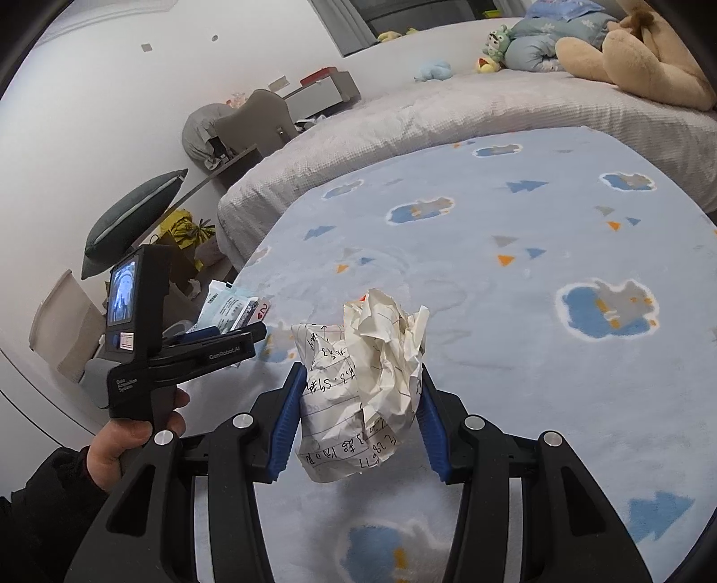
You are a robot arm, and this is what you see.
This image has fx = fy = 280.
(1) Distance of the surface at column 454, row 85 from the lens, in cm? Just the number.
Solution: 72.3
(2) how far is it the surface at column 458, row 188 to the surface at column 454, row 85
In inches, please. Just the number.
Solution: 30.3
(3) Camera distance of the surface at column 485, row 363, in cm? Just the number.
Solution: 16.1
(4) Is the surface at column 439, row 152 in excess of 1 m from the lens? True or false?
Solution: false
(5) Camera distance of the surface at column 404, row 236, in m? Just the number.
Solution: 0.298
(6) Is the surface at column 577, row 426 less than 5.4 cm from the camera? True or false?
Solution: false
